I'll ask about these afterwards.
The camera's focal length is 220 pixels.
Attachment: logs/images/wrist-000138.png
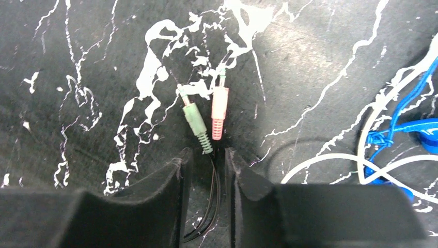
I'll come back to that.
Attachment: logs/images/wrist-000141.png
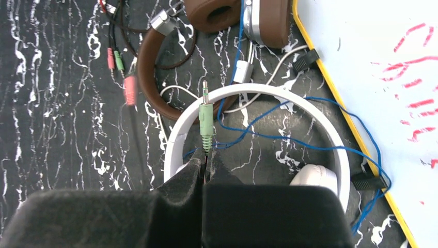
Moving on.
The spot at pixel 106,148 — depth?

Roughly 36.0 centimetres

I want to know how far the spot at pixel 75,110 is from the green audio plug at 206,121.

Roughly 34.1 centimetres

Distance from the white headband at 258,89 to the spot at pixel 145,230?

Roughly 20.7 centimetres

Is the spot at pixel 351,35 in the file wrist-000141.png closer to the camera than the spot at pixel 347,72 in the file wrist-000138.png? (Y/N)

N

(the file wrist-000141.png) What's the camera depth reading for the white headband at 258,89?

Roughly 22.6 centimetres

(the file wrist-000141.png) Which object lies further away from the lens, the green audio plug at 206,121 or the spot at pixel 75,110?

The spot at pixel 75,110

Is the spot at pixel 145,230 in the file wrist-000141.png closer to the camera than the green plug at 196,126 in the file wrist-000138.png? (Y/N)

Y

